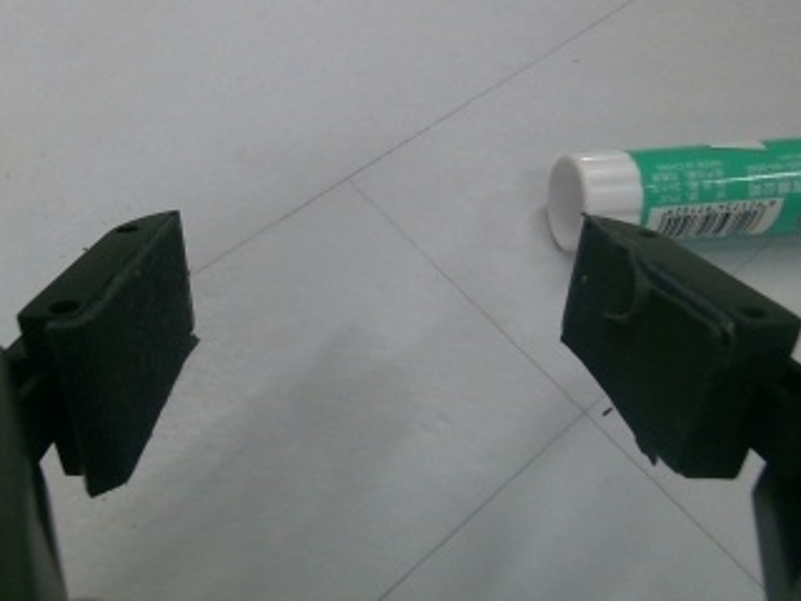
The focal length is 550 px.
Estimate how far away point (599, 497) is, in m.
0.123
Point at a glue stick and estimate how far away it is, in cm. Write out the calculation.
Position in the image: (774, 186)
Edge pixels: (708, 146), (715, 236)
Size in the image = √((715 - 708)² + (236 - 146)²) = 90 px
Real size ≈ 2.3 cm
Distance = focal length × real size / size in the image = 550 × 2.3 / 90 = 14.1 cm
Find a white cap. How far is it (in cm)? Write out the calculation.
Position in the image: (594, 179)
Edge pixels: (550, 203), (642, 196)
Size in the image = √((642 - 550)² + (203 - 196)²) = 92 px
Real size ≈ 2.3 cm
Distance = focal length × real size / size in the image = 550 × 2.3 / 92 = 13.8 cm
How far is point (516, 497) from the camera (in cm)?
12.3
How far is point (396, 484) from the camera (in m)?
0.125
